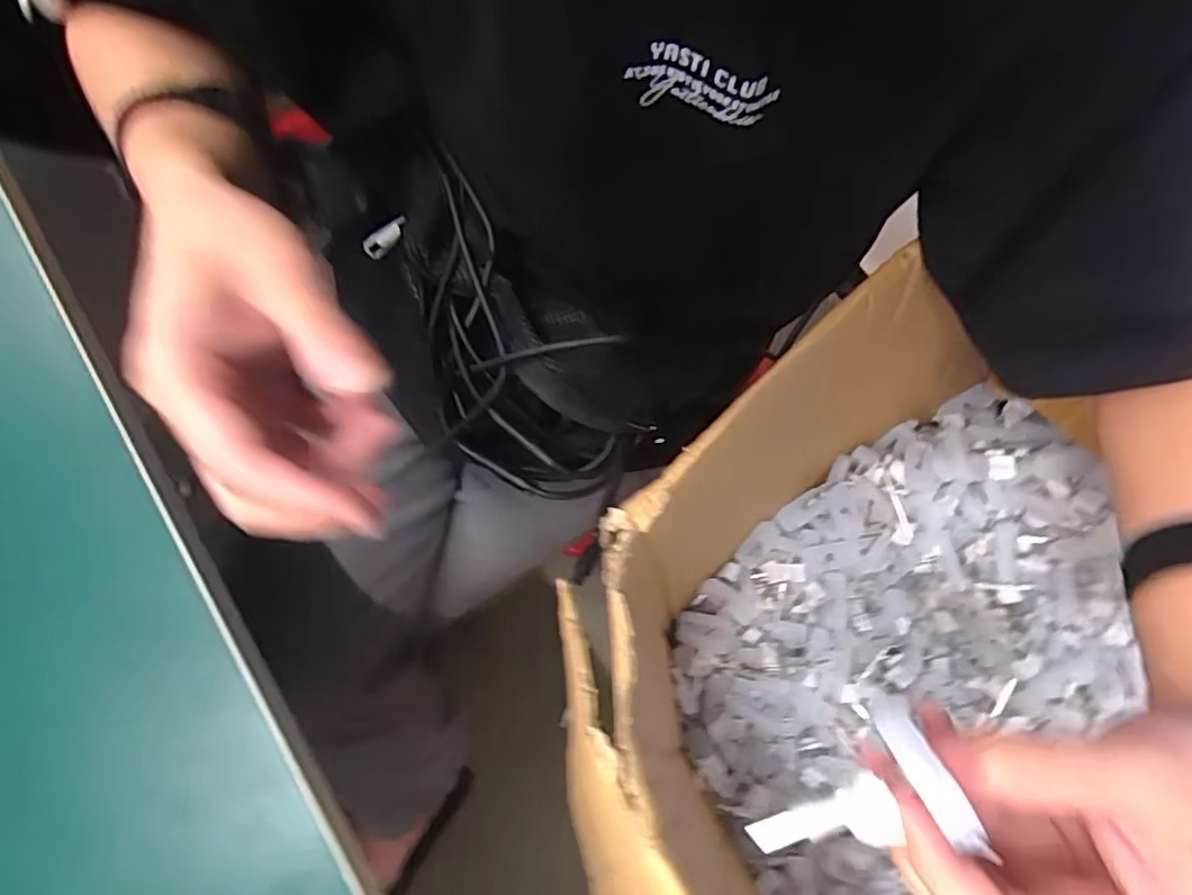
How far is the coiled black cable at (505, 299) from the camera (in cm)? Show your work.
Edge pixels: (430, 144), (606, 498)
Real span ≈ 25.4 cm
Span in pixels = √((606 − 430)² + (498 − 144)²) = 395 px
Focal length ≈ 660 px
Distance = focal length × real span ÷ span in pixels = 660 × 25.4 ÷ 395 = 42.4 cm
